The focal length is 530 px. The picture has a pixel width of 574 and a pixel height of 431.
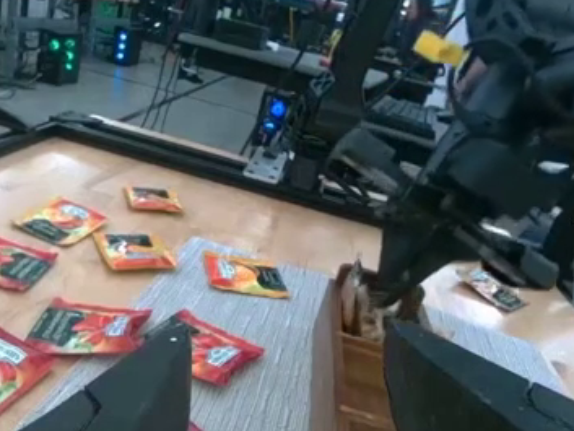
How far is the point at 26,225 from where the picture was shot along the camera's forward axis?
18.03 inches

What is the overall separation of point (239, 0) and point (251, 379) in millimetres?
1031

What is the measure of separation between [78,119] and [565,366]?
69.4 centimetres

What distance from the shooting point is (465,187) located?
351 mm

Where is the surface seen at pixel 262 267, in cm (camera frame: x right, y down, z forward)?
(-2.5, 5.1, 51.5)

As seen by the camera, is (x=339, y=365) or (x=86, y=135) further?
(x=86, y=135)

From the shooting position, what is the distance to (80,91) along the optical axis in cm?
363.6

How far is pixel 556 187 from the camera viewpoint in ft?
1.171

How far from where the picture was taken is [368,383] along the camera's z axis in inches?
14.13

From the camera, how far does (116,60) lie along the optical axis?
14.560 feet

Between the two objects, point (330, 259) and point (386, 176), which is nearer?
point (386, 176)

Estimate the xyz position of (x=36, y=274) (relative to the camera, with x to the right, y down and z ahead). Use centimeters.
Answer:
(-19.7, 4.6, 39.4)

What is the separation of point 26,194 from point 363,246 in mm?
386

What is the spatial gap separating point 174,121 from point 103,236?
116.70 inches

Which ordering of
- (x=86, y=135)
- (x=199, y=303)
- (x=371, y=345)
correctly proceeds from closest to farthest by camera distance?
(x=371, y=345) < (x=199, y=303) < (x=86, y=135)

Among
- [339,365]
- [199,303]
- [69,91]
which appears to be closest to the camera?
[339,365]

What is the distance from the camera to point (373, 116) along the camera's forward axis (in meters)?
1.075

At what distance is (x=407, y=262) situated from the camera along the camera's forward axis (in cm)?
38.1

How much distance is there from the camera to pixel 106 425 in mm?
61

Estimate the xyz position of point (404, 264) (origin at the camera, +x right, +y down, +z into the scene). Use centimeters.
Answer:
(8.2, 3.5, 38.3)

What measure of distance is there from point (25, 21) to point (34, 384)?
4.006m

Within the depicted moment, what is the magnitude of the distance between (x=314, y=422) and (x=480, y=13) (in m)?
0.304

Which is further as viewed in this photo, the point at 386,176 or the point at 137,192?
the point at 137,192
